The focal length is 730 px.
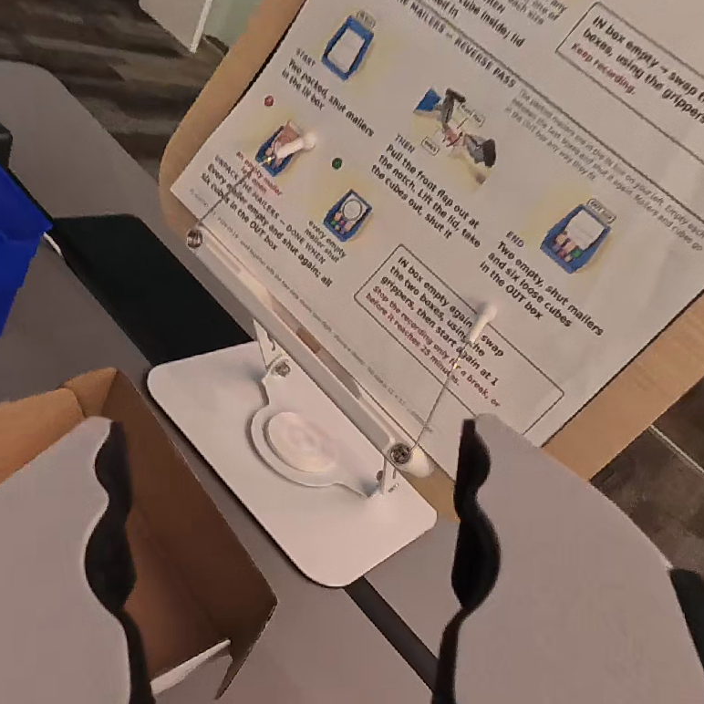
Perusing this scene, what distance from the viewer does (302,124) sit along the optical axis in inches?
18.43

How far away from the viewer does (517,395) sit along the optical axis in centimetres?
40.1

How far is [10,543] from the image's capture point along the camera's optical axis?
91mm

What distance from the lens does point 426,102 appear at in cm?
43.7

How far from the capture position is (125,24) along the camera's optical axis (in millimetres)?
3343

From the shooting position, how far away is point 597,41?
0.406 metres

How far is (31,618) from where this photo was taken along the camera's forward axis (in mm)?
78

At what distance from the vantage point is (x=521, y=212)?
41.1cm

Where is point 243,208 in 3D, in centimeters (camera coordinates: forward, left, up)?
(47.2, 6.9, 8.4)

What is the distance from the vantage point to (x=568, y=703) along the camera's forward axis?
7.1 cm
